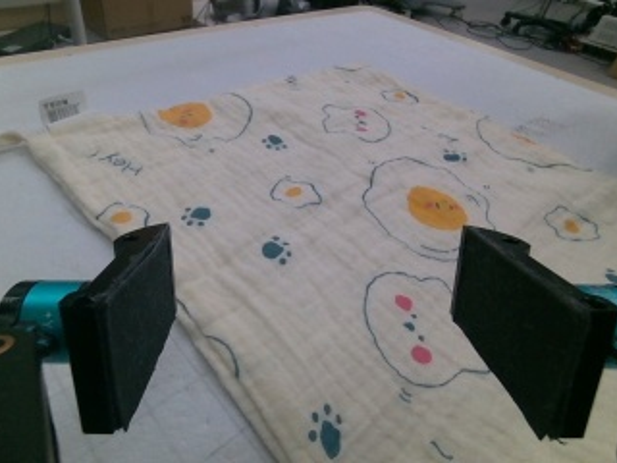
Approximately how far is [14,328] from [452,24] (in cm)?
353.3

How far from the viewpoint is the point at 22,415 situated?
47 mm

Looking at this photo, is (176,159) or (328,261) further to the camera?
(176,159)

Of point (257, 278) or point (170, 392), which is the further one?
point (257, 278)

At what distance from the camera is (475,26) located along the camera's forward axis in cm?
315.3

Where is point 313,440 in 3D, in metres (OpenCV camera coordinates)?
(0.001, 0.068, 0.136)

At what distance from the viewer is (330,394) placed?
149 mm

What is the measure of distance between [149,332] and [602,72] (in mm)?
3360

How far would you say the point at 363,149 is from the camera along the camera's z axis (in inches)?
11.10

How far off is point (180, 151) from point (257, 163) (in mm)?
48

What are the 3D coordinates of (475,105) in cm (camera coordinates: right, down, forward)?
(14.0, -10.7, 36.7)

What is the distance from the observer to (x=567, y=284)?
0.077 metres

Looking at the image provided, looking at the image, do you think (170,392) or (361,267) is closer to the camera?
(170,392)

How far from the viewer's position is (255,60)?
37.6cm

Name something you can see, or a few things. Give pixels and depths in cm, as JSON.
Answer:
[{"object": "cloth", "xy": [348, 193], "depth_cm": 24.2}]

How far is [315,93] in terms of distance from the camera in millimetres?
341

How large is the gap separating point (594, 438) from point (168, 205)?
0.201 meters

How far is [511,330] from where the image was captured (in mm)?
84
